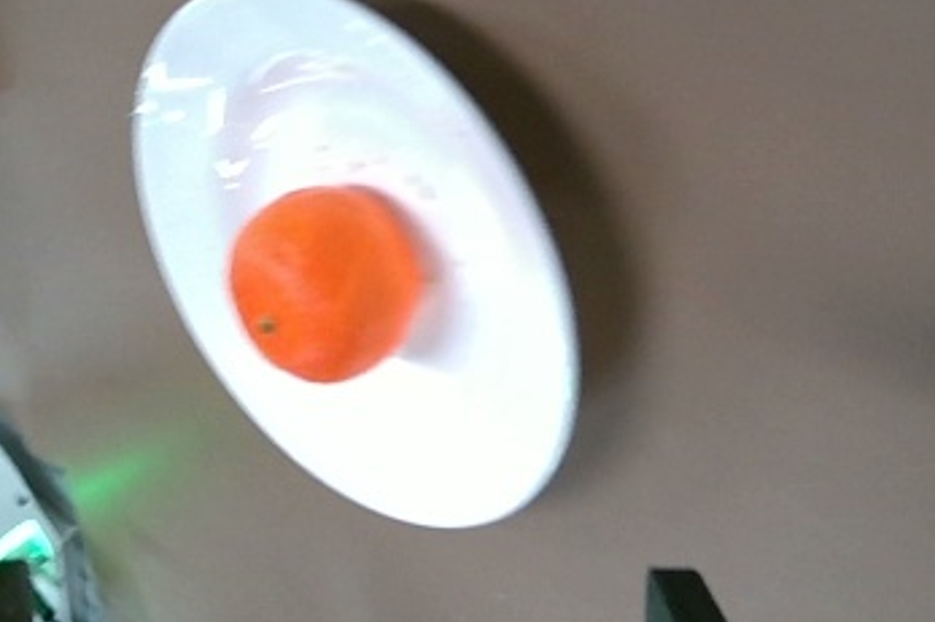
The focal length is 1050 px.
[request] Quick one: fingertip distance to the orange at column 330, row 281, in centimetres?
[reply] About 19.8 cm
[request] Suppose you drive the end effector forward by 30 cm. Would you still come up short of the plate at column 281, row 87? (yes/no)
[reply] No
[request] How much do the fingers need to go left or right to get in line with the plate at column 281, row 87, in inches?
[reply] Left 1.5 in
